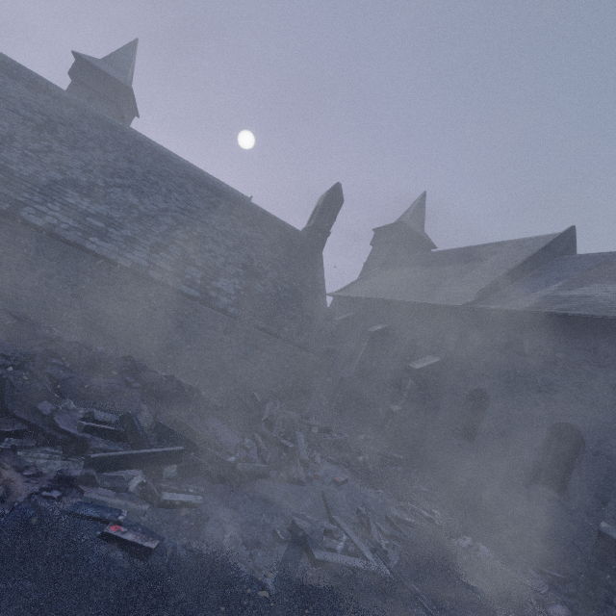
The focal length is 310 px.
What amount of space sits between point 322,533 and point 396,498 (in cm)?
405

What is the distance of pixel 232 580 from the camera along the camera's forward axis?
11.9 ft

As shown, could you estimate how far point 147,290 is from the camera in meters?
10.9

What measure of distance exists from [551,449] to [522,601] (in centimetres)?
435

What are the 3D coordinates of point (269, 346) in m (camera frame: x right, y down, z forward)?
(-1.60, 1.56, 12.64)

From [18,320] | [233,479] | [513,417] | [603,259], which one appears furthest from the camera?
[603,259]

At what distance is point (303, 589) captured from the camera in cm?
404

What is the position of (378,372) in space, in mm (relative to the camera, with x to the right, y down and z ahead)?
(3747, 3441, 16312)

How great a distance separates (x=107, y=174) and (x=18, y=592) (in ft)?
46.5

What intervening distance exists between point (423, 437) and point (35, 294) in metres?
14.9

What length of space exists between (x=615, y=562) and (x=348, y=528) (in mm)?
5484

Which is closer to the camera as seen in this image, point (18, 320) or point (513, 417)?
point (18, 320)

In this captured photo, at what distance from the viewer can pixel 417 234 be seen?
26641 mm

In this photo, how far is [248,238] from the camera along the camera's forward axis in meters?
15.7

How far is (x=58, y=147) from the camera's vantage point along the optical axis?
12195 mm

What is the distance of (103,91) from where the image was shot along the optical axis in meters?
24.4

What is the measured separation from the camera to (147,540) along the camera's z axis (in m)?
3.81

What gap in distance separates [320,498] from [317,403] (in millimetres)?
8345

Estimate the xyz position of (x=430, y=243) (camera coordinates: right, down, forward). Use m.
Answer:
(10.78, -5.71, 27.06)

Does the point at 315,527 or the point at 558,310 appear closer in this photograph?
the point at 315,527

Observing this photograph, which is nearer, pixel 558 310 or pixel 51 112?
pixel 558 310

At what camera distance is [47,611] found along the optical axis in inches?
103

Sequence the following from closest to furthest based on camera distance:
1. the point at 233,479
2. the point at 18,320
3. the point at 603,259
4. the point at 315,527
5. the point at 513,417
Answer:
the point at 315,527, the point at 233,479, the point at 18,320, the point at 513,417, the point at 603,259
